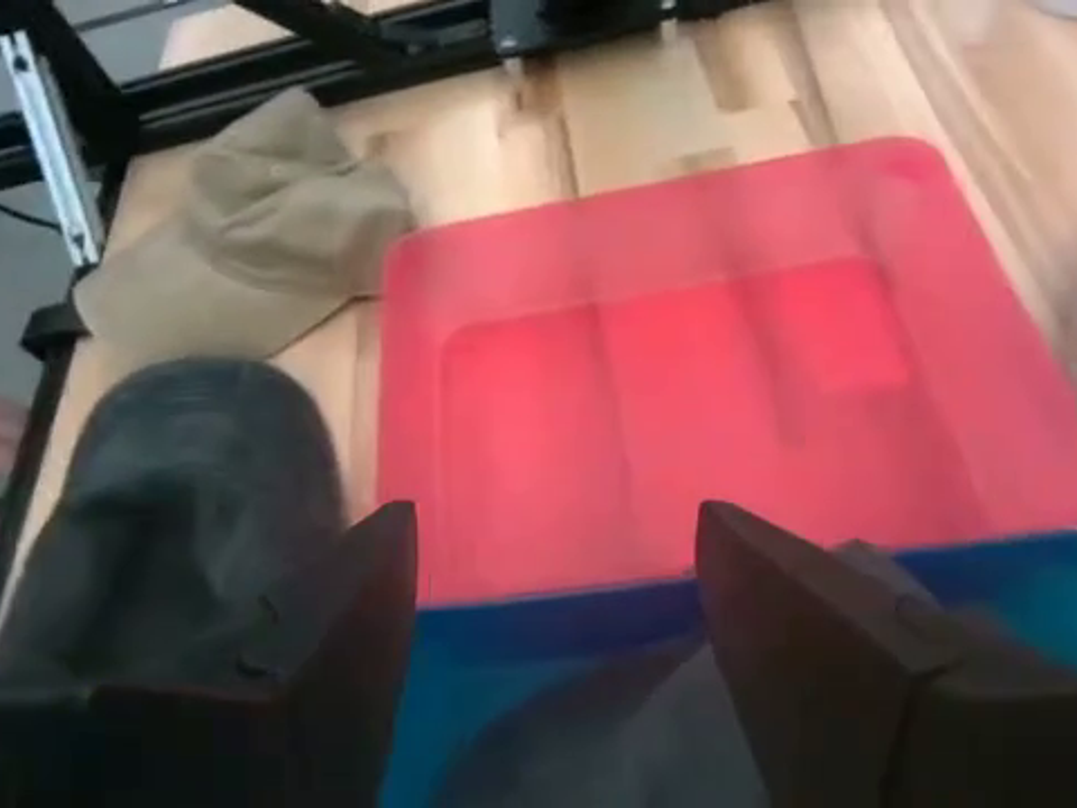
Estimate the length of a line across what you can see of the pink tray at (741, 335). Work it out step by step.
Physical size: about 25.6 cm
Opposite edges: (382, 420), (1030, 325)
Apparent size = sqrt((1030 - 382)^2 + (420 - 325)^2) = 655 px
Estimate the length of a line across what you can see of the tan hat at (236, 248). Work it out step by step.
Physical size: about 11.1 cm
Opposite edges: (183, 198), (317, 324)
Apparent size = sqrt((317 - 183)^2 + (324 - 198)^2) = 184 px
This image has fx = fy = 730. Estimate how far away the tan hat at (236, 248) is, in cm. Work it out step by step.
Depth = focal length * physical size / apparent size = 730 * 11.1 / 184 = 44.0 cm
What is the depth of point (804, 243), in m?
0.371
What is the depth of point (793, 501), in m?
0.316
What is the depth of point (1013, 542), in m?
0.233
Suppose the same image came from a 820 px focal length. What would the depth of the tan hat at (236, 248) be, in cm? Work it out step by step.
Depth = focal length * physical size / apparent size = 820 * 11.1 / 184 = 49.5 cm
